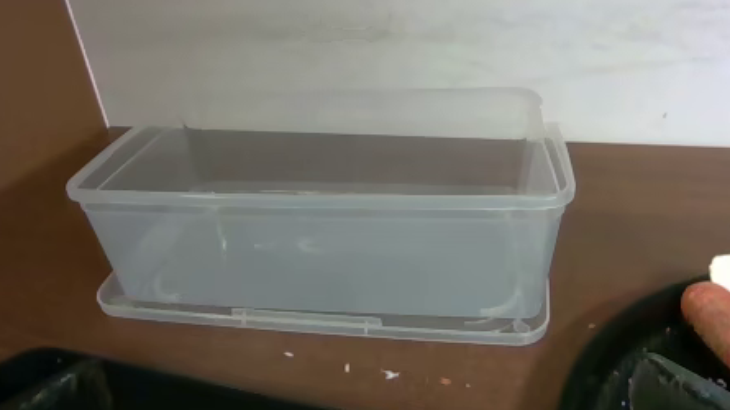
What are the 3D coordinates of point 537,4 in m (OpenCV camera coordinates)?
(0.179, -0.209, 0.546)

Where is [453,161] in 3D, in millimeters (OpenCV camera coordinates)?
(81, -40, 488)

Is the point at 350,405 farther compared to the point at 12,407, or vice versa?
the point at 350,405

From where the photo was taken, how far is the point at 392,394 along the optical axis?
1.034 ft

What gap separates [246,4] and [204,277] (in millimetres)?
387

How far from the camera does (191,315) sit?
382mm

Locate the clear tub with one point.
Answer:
(323, 222)

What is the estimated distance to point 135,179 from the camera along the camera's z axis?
1.351ft

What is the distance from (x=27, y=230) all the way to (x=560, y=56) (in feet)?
1.880

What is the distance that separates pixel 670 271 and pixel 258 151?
37.9cm

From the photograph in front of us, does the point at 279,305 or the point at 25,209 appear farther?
the point at 25,209

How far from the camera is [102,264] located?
0.460 meters

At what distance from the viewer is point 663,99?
55.9cm

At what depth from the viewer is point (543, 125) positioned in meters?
0.383

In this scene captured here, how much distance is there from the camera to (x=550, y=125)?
385 mm

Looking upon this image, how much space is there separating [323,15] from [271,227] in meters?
0.365

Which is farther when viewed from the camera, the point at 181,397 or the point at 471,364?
the point at 471,364

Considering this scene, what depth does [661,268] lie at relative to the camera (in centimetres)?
39.7
